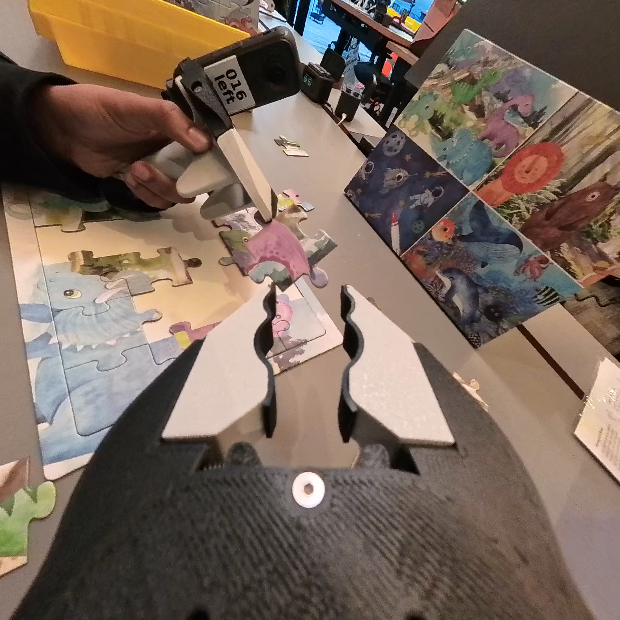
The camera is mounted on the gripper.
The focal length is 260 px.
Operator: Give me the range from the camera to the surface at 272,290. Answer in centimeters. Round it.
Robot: That's 13 cm.
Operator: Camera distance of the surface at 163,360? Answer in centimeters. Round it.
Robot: It's roughly 19 cm from the lens.
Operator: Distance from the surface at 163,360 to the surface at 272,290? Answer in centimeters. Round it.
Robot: roughly 12 cm
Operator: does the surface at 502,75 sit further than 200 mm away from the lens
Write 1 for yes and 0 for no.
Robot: 1
